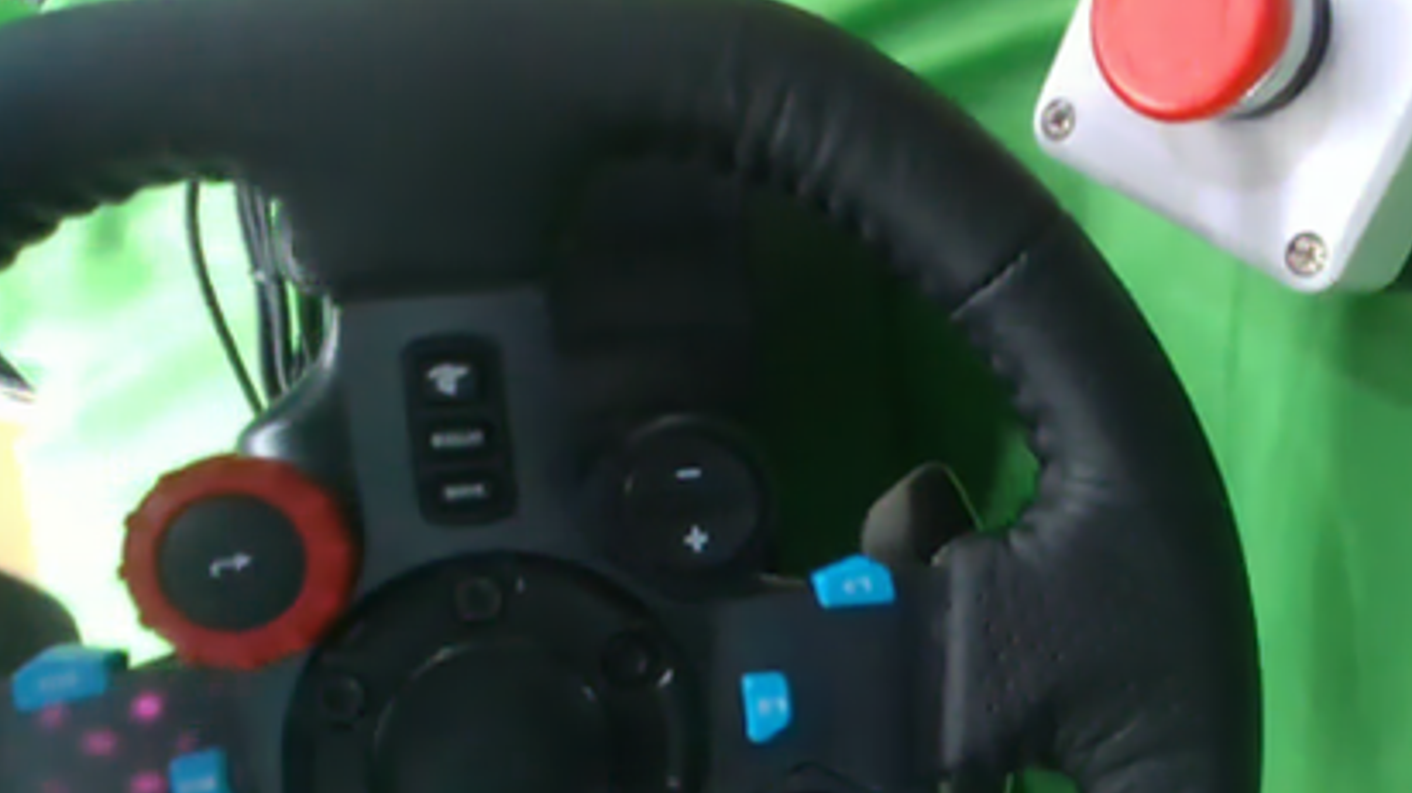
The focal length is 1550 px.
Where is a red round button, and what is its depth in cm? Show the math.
Location: (1186, 8)
Edge pixels: (1094, 39), (1290, 39)
Span in the image = 1290 - 1094 = 196 px
Physical span: about 3.2 cm
Distance = focal length * physical span / span in the image = 1550 * 3.2 / 196 = 25.3 cm
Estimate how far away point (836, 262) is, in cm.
35.0
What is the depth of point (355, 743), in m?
0.26
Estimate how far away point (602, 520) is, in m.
0.27
